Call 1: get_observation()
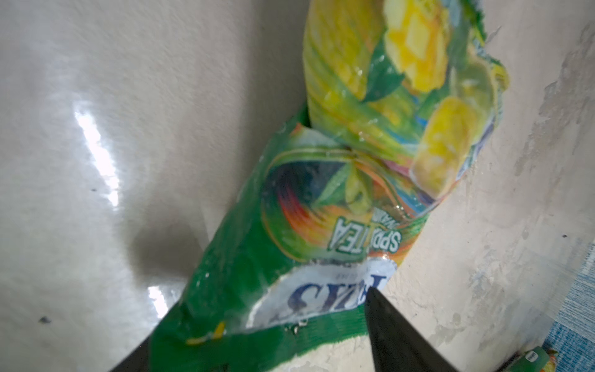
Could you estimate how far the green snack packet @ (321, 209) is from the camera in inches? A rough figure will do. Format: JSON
{"answer_in": 2}
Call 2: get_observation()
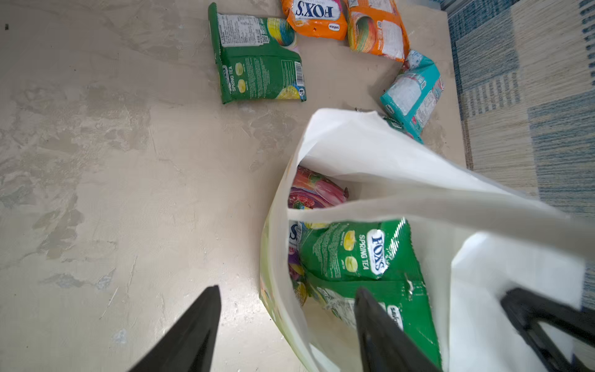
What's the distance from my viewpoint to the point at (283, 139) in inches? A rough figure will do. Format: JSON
{"answer_in": 14}
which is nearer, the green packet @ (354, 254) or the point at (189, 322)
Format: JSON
{"answer": "point at (189, 322)"}
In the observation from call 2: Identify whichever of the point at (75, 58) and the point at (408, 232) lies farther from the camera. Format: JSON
{"answer": "point at (75, 58)"}
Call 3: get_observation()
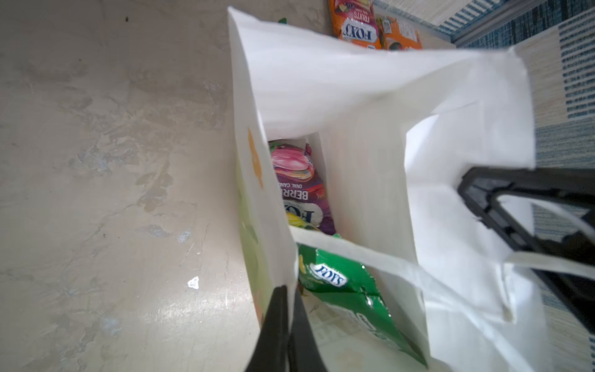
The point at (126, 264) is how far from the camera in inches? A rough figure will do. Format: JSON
{"answer_in": 11}
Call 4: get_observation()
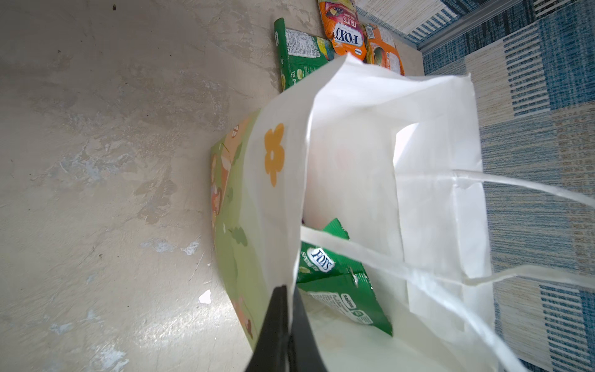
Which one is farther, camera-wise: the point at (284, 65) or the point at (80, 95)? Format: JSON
{"answer": "point at (284, 65)"}
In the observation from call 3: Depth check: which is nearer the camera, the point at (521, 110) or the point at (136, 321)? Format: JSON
{"answer": "point at (521, 110)"}
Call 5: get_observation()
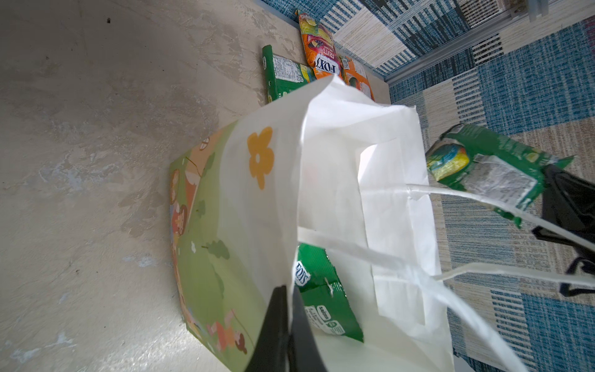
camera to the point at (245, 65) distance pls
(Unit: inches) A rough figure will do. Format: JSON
{"answer_in": 16}
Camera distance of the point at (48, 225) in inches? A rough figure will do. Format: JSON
{"answer_in": 9}
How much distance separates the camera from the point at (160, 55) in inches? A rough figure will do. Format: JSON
{"answer_in": 12}
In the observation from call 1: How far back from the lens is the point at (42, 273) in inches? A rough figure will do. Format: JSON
{"answer_in": 3}
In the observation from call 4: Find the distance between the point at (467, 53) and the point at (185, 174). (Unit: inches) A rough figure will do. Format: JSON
{"answer_in": 34}
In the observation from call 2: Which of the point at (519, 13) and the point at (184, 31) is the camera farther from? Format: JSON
{"answer": "point at (519, 13)"}
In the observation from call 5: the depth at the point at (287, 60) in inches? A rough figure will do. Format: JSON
{"answer_in": 17}
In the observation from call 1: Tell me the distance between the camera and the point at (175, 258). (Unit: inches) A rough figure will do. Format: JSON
{"answer_in": 4}
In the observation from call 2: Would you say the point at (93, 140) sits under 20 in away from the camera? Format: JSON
{"answer": true}
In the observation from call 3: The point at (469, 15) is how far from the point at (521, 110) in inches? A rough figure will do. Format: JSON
{"answer_in": 29}
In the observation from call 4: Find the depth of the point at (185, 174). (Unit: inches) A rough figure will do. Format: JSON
{"answer_in": 12}
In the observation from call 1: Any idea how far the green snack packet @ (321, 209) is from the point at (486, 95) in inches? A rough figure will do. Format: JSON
{"answer_in": 3}
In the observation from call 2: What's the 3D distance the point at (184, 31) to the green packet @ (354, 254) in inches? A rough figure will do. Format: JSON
{"answer_in": 15}
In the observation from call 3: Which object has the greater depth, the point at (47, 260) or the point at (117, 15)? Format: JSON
{"answer": "point at (117, 15)"}
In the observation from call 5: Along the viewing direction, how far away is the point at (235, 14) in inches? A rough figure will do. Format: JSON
{"answer_in": 16}
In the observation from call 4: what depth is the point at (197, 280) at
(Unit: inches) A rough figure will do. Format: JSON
{"answer_in": 12}
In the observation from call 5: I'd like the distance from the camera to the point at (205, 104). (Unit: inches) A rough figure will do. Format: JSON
{"answer_in": 13}
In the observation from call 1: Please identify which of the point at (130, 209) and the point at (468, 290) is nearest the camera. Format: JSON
{"answer": "point at (130, 209)"}
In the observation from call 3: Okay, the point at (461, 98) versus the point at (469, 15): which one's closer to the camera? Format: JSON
{"answer": "point at (461, 98)"}
